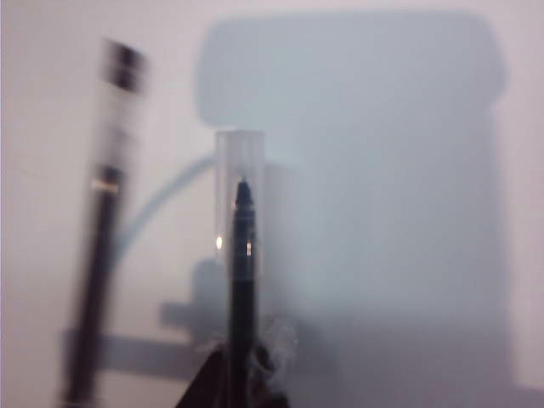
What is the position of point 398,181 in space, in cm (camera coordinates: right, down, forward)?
(3.3, -0.6, 10.7)

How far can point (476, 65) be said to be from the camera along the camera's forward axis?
0.099 meters

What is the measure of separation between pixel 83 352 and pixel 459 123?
0.455 ft

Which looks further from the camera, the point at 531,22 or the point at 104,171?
the point at 104,171

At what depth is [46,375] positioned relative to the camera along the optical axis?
0.453 feet

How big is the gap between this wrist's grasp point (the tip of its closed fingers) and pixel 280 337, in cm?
2.3

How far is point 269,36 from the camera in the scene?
107 mm

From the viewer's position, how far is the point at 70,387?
0.136 meters

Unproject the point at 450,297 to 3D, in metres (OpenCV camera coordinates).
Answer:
(0.048, 0.026, 0.109)

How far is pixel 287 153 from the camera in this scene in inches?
4.37

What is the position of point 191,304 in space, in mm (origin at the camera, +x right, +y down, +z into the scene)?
(-27, 33, 124)

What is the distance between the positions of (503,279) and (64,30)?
145mm

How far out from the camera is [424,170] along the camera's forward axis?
0.345 feet

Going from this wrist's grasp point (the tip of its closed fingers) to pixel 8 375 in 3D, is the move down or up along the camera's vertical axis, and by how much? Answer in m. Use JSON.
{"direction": "down", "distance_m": 0.027}

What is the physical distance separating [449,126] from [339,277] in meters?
0.051

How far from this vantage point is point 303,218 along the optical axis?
4.45 inches

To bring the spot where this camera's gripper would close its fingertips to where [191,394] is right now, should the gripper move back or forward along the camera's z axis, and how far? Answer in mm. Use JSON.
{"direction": "back", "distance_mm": 17}

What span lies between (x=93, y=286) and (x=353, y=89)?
0.339 ft

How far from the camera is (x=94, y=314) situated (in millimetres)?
131

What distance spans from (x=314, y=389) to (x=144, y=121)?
97mm

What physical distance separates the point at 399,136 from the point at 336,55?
28 mm

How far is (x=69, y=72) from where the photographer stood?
0.119 metres

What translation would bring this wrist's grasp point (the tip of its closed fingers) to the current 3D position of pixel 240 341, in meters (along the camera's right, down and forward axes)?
(0.000, -0.002, 0.003)

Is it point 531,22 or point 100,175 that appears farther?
point 100,175

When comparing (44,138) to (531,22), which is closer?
(531,22)
